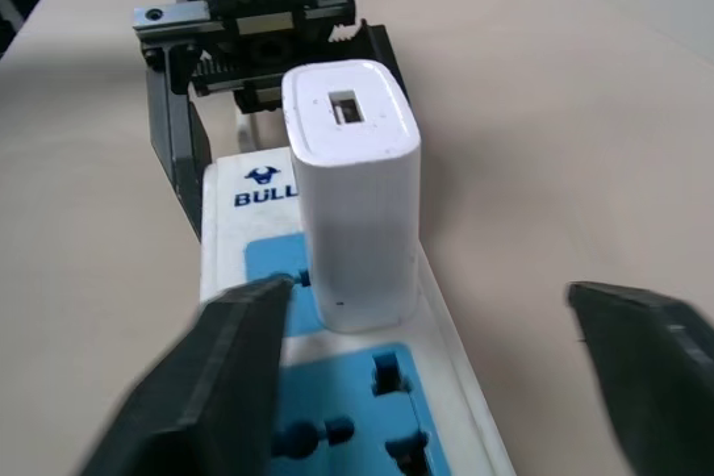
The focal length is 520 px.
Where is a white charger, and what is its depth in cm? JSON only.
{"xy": [355, 204], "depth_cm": 9.9}
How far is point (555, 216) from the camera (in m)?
0.187
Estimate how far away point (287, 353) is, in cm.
11.3
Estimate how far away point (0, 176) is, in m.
0.217
